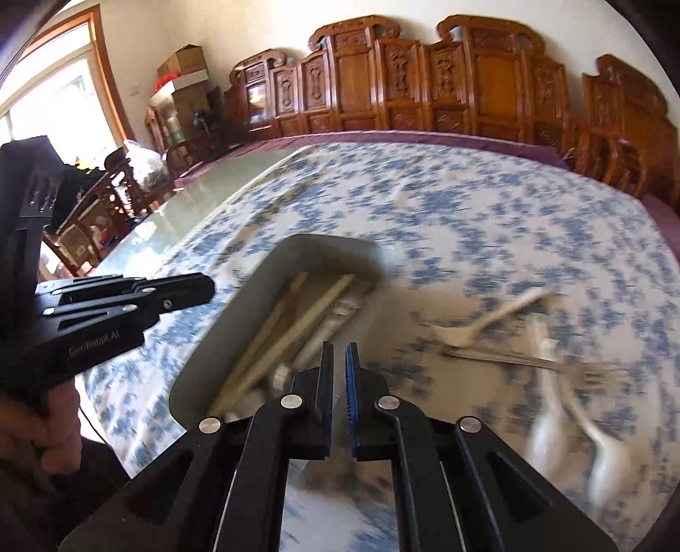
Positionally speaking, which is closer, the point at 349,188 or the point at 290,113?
the point at 349,188

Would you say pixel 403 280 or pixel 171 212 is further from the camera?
pixel 171 212

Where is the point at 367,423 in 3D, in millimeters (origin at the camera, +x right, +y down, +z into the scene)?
(9, 43, 74)

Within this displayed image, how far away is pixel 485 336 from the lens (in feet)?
0.662

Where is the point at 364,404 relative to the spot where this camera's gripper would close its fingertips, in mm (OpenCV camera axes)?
(8, 3, -48)

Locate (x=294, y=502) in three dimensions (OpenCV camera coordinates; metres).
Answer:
(-0.031, 0.155, 0.138)

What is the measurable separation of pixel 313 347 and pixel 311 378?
0.425 ft

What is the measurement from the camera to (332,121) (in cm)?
122.9

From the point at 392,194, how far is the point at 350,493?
39.5 centimetres

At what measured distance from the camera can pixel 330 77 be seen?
1078 mm

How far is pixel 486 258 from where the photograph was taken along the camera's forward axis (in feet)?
0.866

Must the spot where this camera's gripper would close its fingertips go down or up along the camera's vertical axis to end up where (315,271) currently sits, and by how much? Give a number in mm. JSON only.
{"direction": "up", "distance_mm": 54}

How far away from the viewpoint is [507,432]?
14.1cm

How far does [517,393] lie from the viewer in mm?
159

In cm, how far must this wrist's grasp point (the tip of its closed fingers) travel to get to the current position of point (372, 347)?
9.5

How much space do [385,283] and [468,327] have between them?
0.094m

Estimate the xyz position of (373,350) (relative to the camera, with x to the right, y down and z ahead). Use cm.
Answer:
(3.0, 5.4, 21.7)

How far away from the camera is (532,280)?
229 mm

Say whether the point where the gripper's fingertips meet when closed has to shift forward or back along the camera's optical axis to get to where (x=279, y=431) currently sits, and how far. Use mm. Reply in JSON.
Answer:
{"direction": "back", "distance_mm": 64}

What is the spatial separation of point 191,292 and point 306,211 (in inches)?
11.40

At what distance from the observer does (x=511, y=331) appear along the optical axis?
7.77 inches

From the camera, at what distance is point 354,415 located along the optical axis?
76mm

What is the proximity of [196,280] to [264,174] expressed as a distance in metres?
0.522

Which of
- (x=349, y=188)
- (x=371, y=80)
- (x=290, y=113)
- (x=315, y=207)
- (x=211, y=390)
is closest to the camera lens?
(x=211, y=390)

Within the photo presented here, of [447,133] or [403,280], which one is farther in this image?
[447,133]

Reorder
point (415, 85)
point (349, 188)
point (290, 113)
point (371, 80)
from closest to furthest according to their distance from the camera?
point (349, 188), point (415, 85), point (371, 80), point (290, 113)

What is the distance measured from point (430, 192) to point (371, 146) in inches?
12.05
